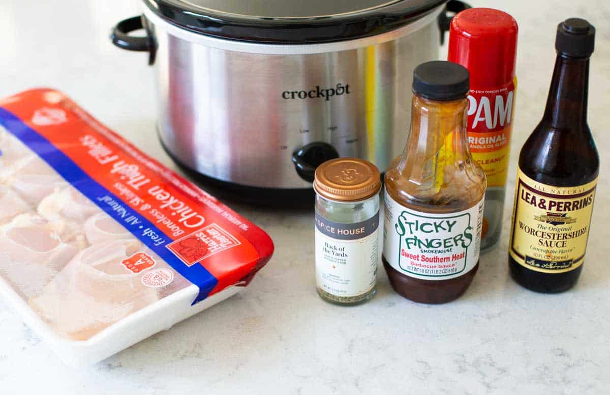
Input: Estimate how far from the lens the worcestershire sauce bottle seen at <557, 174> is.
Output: roughly 82.5 cm
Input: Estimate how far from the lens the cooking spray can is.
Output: roughly 85.9 cm
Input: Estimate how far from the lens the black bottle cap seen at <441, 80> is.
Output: roughly 78.9 cm
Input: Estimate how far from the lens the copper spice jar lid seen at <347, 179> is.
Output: roughly 84.0 cm
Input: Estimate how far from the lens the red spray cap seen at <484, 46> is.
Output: roughly 83.7 cm
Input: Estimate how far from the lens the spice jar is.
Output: roughly 84.2 cm
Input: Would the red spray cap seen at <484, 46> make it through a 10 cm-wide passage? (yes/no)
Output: yes
